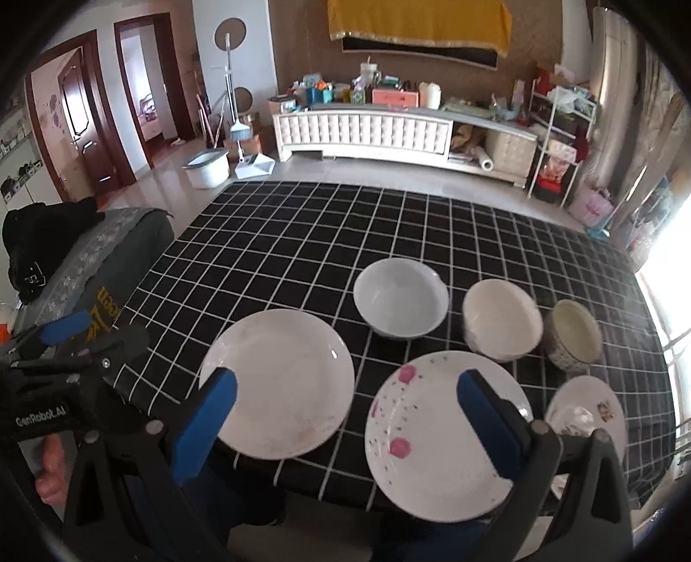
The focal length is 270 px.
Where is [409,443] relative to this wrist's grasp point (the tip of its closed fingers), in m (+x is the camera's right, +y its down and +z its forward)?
(0.061, 0.114, 0.101)

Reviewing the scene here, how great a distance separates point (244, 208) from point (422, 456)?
1.800ft

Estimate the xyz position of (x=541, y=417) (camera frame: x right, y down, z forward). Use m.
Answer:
(0.237, 0.150, 0.229)

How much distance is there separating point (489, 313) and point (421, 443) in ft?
0.578

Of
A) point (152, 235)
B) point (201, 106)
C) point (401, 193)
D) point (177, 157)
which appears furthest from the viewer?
point (177, 157)

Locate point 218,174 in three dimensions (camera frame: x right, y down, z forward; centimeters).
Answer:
(-83.2, -77.1, 143.0)

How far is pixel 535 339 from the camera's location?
0.244m

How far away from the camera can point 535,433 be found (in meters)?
0.060

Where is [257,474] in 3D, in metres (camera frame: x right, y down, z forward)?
(-0.093, 0.186, 0.214)

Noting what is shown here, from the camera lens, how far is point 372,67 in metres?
1.148

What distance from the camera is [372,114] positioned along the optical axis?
1280 millimetres

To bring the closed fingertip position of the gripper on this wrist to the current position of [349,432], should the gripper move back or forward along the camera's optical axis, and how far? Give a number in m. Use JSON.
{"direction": "forward", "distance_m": 0.116}

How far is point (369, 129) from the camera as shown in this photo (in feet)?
4.488

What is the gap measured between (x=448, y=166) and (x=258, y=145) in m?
1.295

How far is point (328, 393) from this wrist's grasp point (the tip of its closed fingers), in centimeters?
14.8

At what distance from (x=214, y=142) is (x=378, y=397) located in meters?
2.224

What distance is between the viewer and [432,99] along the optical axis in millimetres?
1137

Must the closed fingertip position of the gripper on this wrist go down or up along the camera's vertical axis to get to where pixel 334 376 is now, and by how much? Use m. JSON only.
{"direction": "down", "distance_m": 0.050}

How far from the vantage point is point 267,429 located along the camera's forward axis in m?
0.239

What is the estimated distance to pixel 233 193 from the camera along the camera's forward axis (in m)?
0.570

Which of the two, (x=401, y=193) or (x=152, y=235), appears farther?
(x=152, y=235)

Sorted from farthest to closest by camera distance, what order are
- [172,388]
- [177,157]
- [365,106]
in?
[177,157] → [365,106] → [172,388]

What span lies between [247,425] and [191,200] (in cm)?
168.1

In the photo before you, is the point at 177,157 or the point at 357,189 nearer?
the point at 357,189

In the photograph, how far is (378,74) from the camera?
1.171 meters

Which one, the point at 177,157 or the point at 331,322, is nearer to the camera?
the point at 331,322
